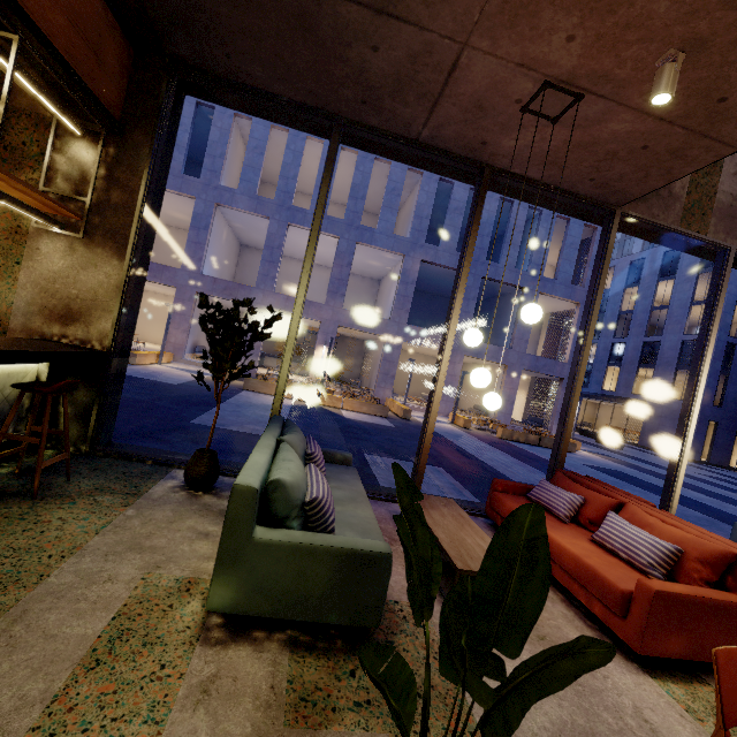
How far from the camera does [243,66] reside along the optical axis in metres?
4.05

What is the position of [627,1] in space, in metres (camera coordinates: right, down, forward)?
(1.83, -2.60, 2.62)

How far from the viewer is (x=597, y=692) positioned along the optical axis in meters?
2.31

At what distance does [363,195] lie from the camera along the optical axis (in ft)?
70.3

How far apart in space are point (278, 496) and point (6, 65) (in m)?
4.16

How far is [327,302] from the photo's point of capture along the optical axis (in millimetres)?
21375

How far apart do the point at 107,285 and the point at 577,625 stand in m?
5.68

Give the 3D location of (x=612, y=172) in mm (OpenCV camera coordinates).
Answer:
(2946, -2375, 4457)

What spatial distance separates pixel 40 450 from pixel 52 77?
331cm

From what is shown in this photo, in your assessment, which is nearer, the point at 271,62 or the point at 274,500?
the point at 274,500

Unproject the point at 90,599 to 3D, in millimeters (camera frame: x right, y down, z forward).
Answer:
(-1632, 1355, 2162)

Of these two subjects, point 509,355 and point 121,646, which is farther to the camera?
point 509,355

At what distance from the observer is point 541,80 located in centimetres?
340

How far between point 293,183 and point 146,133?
18.4m

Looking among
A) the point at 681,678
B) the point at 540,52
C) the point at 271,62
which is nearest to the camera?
the point at 681,678

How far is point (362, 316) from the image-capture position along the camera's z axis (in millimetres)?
21734

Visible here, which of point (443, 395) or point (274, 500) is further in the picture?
point (443, 395)

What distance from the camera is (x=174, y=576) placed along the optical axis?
99.0 inches

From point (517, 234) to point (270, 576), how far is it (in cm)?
2501

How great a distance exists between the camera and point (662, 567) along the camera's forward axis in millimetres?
3053

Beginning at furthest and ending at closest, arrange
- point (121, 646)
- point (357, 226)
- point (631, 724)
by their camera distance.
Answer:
point (357, 226) > point (631, 724) > point (121, 646)

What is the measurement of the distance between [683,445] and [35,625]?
740 centimetres

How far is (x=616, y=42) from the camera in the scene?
114 inches
